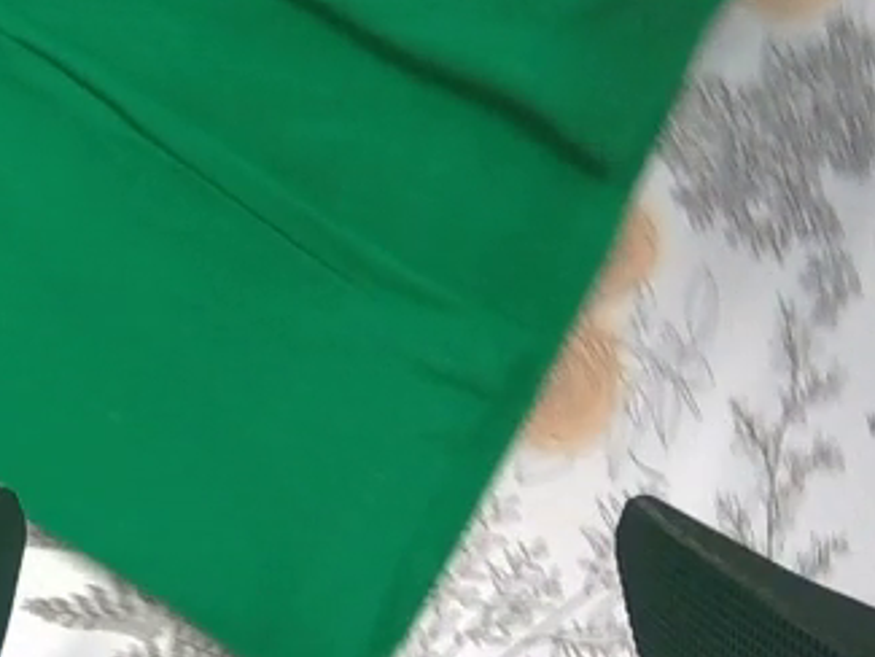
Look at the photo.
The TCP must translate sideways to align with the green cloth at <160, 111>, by 4.0 centimetres to the left.
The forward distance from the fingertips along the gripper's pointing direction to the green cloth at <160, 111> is 14.0 centimetres.
